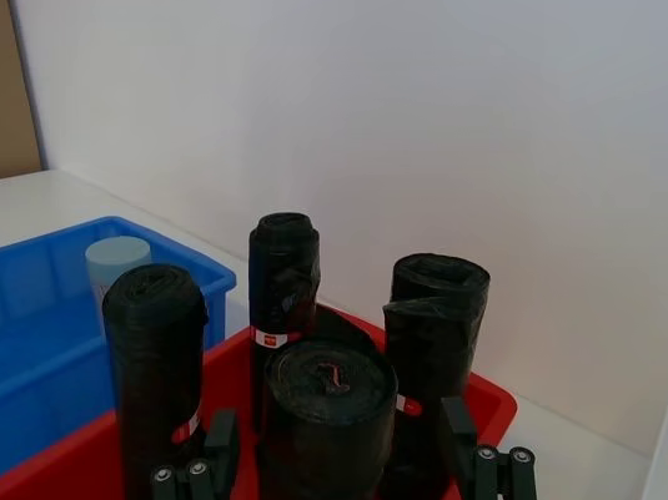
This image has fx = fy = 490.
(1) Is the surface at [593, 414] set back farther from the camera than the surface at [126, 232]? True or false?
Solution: False
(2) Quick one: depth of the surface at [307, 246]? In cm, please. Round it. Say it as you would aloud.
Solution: Twenty-eight centimetres
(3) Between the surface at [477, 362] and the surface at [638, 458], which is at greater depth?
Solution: The surface at [477, 362]
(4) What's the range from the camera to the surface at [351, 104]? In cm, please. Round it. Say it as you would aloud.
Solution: Forty-one centimetres
